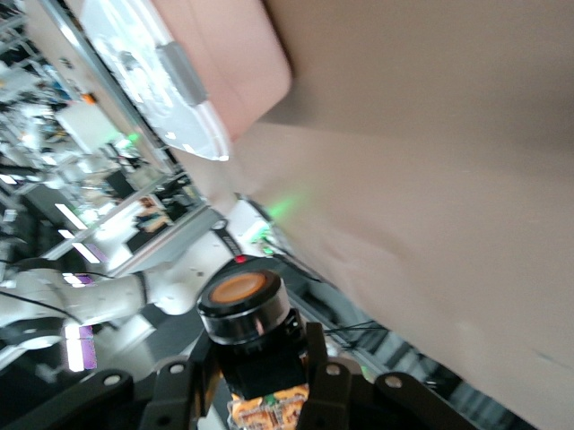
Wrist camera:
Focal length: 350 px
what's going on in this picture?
it's a tilted view over a plain beige surface with a pink clear-lidded container at the top, a white robot arm on the left and black gripper parts at the bottom, in a cluttered, brightly lit room.
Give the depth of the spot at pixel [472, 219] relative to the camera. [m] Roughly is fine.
0.39
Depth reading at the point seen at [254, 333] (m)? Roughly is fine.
0.13
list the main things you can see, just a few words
pink container, clear lid, white robot arm, black gripper parts, beige surface
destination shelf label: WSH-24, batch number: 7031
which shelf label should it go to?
it should go to the shelf labelled WSH-24.
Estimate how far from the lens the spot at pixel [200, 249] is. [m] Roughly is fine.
1.02
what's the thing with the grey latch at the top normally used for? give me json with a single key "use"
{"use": "storing things"}
